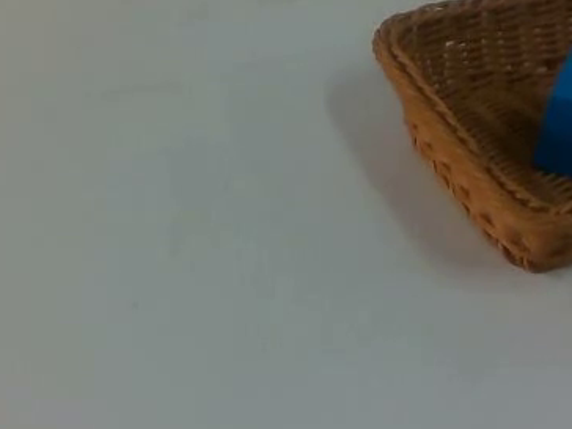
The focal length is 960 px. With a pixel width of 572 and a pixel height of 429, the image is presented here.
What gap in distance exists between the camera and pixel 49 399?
1.514 feet

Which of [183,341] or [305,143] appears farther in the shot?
[305,143]

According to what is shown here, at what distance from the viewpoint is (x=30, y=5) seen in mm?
704

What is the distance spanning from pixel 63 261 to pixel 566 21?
13.39 inches

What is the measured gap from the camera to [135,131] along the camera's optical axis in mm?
608

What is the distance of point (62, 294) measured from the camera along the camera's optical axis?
1.674 ft

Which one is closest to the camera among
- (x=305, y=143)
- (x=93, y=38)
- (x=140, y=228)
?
(x=140, y=228)

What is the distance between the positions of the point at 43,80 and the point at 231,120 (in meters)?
0.132

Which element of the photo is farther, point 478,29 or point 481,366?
point 478,29

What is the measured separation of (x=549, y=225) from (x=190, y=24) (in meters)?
0.325

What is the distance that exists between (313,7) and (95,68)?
165 millimetres

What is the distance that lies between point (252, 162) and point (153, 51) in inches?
5.22

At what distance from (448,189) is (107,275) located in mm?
204

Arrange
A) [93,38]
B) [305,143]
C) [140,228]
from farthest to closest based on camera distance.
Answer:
[93,38]
[305,143]
[140,228]

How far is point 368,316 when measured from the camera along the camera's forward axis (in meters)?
0.506

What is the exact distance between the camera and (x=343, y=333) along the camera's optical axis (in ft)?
1.633

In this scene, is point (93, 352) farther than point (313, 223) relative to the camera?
No

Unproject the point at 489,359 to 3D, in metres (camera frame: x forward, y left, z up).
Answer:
(0.489, -0.102, -0.073)

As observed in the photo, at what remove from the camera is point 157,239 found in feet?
1.775

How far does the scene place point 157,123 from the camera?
0.614 metres

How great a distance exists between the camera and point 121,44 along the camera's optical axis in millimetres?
671

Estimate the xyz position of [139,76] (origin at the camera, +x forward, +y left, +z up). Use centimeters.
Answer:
(64.7, 9.8, 9.2)

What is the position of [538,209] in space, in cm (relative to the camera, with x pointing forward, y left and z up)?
(47.4, -12.0, 0.2)
